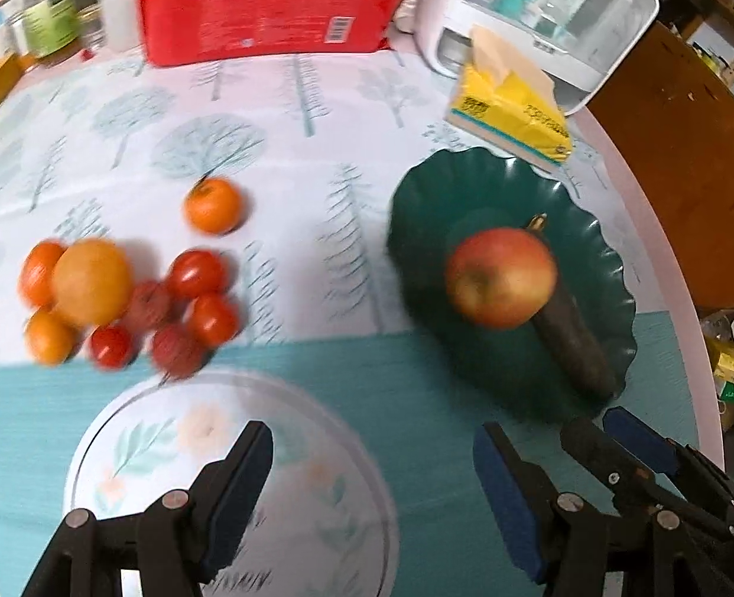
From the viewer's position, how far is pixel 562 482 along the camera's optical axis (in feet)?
0.703

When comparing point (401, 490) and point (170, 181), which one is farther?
point (170, 181)

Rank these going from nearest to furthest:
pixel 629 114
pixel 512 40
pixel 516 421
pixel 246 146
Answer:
pixel 516 421 → pixel 246 146 → pixel 512 40 → pixel 629 114

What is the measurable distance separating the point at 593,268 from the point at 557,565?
31.1 centimetres

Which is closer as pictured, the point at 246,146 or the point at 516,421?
the point at 516,421

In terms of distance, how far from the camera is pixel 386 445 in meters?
0.200

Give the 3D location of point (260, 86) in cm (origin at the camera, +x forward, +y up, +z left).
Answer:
(30.8, 21.4, 10.5)

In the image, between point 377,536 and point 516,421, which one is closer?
point 377,536

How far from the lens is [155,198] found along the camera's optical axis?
0.752ft

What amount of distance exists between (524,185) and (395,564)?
322mm

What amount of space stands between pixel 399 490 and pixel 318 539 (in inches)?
2.18

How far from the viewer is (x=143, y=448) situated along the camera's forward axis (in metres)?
0.163

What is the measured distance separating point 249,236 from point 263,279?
3.5 cm

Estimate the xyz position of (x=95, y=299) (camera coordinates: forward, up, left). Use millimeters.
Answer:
(156, 3, 146)

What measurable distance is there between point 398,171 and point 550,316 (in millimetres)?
168

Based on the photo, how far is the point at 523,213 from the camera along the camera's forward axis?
30.5 centimetres

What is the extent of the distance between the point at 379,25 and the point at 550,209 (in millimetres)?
286

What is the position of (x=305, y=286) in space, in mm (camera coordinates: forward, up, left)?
(229, 8, 39)

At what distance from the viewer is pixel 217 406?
0.185 metres

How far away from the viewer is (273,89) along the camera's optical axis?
309 millimetres

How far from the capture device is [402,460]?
0.649 feet

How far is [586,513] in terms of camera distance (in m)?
0.062

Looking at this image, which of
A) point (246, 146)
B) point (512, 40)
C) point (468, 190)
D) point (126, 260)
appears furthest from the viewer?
point (512, 40)
